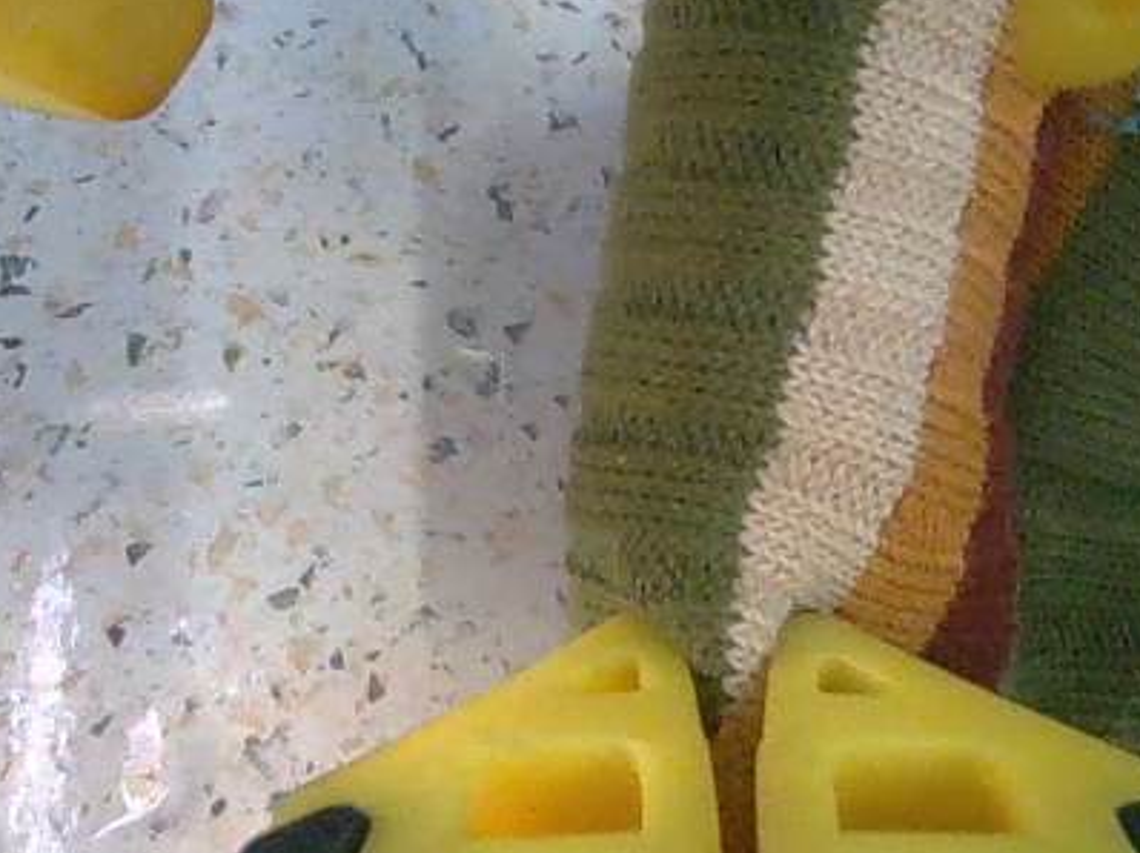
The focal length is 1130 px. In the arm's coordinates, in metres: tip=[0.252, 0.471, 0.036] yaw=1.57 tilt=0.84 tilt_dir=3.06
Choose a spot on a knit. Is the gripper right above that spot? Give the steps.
Knit: pixel (938, 327)
Going straight down, the gripper lands at: (720, 690)
Gap right in the picture ~ 0.017 m
Gap up in the picture ~ 0.029 m
Picture right, in the arm's axes = (cos(yaw), sin(yaw)) = (cos(1.57), sin(1.57)) = (0.001, 1.000)
Picture up, in the arm's axes = (-sin(yaw), cos(yaw)) = (-1.000, 0.001)
Move = gap right * picture right + gap up * picture up = 0.017 * (0.001, 1.000) + 0.029 * (-1.000, 0.001) = (-0.029, 0.017) m
Target = tip + move = (0.252, 0.471) + (-0.029, 0.017) = (0.223, 0.488) m
Length of the move = sqrt((-0.029)**2 + 0.017**2) = 0.034 m
Lined up (within 0.02 m)? 0.034 >= 0.02, so no
